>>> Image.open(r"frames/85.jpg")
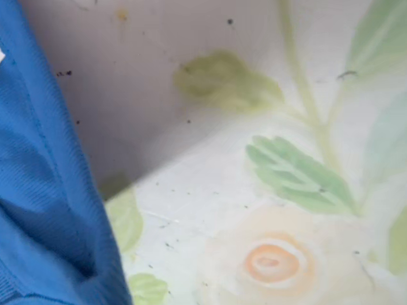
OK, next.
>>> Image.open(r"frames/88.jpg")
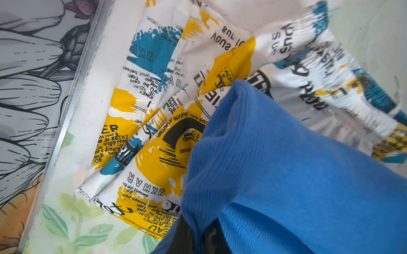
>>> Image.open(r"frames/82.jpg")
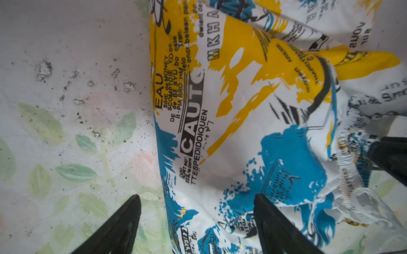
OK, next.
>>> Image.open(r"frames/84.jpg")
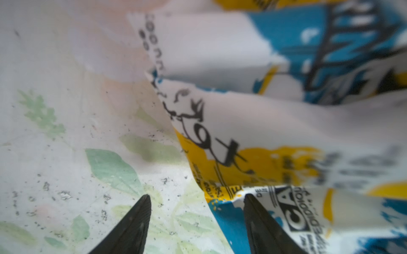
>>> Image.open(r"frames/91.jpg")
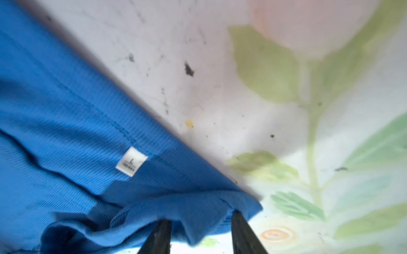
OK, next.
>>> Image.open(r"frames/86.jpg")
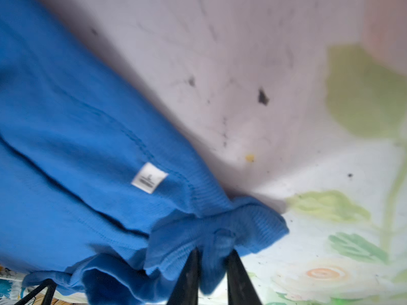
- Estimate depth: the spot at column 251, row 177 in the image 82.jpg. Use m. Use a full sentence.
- From where the picture was taken, the spot at column 251, row 177 in the image 82.jpg is about 0.107 metres away.
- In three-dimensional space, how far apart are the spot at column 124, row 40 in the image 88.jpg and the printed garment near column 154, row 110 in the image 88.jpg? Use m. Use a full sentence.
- As the crow flies, the spot at column 124, row 40 in the image 88.jpg to the printed garment near column 154, row 110 in the image 88.jpg is 0.072 metres.
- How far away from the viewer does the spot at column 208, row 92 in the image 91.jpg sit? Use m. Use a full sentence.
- Measured from the camera, the spot at column 208, row 92 in the image 91.jpg is 0.074 metres away.
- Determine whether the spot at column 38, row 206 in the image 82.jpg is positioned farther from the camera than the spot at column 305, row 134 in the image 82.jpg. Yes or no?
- Yes
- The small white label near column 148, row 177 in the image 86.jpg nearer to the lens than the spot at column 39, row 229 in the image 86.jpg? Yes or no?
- Yes
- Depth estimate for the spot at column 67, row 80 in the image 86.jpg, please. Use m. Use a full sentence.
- The depth of the spot at column 67, row 80 in the image 86.jpg is 0.065 metres.
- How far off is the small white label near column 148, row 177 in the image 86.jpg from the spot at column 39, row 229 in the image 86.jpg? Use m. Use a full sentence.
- The 3D distance between the spot at column 39, row 229 in the image 86.jpg and the small white label near column 148, row 177 in the image 86.jpg comes to 0.165 metres.
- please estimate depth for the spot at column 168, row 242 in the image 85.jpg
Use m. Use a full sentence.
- The estimated depth of the spot at column 168, row 242 in the image 85.jpg from the camera is 0.169 metres.
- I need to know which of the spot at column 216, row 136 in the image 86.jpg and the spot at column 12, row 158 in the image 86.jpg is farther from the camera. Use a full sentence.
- Ranking the spot at column 216, row 136 in the image 86.jpg and the spot at column 12, row 158 in the image 86.jpg by depth, the farther comes out as the spot at column 12, row 158 in the image 86.jpg.
